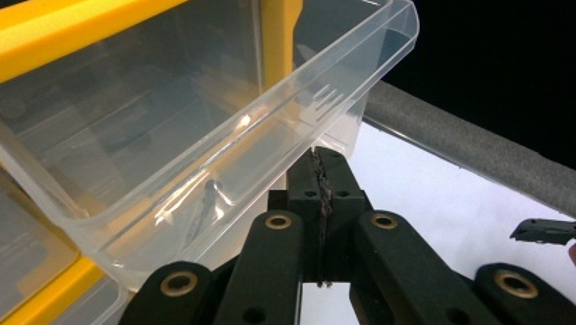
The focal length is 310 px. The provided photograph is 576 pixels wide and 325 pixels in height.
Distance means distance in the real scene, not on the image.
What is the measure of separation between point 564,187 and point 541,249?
99.6 cm

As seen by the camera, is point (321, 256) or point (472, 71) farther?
point (472, 71)

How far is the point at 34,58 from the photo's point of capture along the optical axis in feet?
0.241

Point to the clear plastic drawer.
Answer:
(196, 127)

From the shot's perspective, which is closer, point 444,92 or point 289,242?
point 289,242

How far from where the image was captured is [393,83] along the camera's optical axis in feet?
4.291

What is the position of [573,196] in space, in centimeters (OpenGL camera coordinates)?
(99.4, -11.7, -106.7)

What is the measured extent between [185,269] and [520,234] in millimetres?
296

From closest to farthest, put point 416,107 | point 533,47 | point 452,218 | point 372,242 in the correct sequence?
point 372,242, point 452,218, point 533,47, point 416,107

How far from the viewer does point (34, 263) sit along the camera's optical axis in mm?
116

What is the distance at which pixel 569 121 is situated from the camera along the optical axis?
997 mm

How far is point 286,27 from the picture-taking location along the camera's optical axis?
5.94 inches

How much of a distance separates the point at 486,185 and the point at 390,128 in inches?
35.84

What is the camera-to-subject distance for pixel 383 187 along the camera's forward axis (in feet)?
1.365

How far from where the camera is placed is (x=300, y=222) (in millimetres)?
74

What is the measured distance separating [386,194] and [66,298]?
0.361 meters

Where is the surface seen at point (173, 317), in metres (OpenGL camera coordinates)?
(-0.019, -0.026, -0.050)

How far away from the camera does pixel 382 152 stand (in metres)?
0.457
